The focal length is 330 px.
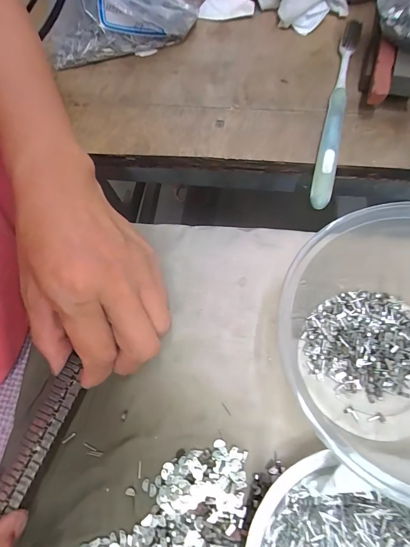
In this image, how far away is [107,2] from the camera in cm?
27.5

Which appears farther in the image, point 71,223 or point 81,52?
point 81,52

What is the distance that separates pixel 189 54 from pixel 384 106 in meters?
0.171

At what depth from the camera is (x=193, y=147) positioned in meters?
0.259

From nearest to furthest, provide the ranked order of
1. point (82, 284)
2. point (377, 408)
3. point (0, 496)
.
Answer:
point (82, 284) → point (0, 496) → point (377, 408)

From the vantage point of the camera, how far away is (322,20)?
0.984ft

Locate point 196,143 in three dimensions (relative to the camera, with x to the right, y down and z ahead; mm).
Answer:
(-7, -102, 262)

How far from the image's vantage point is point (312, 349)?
0.230 metres

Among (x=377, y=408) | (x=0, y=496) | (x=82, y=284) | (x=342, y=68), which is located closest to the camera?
(x=82, y=284)

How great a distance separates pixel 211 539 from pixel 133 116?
298 millimetres

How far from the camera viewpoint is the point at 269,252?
0.841ft

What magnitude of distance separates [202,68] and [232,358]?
248mm

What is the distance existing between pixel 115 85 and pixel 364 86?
0.679 feet

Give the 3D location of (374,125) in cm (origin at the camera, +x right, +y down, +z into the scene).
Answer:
(13.0, -11.4, 25.6)

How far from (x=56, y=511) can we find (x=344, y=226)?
0.760 ft

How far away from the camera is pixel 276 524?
0.189 metres

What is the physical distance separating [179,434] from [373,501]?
0.384 ft

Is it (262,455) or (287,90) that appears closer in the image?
(262,455)

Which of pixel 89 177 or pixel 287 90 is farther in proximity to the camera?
pixel 287 90

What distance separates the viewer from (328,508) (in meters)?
0.190

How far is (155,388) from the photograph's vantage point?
217 mm

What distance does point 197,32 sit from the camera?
1.003 feet

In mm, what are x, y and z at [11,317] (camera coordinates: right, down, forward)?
(-120, 27, 208)
